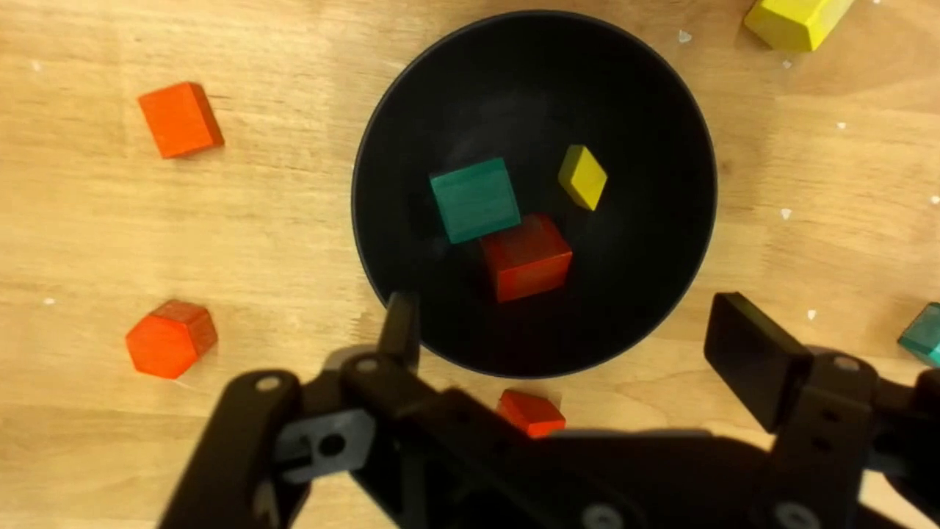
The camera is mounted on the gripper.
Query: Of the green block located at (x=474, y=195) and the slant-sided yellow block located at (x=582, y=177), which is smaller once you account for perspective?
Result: slant-sided yellow block
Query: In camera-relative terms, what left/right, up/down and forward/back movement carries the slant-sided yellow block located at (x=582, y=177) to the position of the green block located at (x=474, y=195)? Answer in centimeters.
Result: left: 5.7, down: 1.1 and back: 0.9
